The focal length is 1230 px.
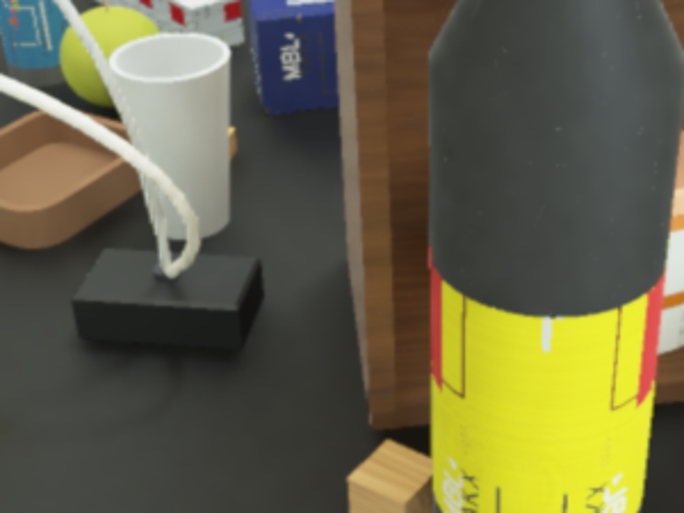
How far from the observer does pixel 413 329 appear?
659mm

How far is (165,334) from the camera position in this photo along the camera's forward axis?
67.4 centimetres

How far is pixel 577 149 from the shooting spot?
384 millimetres

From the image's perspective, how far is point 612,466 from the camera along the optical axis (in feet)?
1.522

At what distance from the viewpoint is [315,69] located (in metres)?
0.901

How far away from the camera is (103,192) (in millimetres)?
797
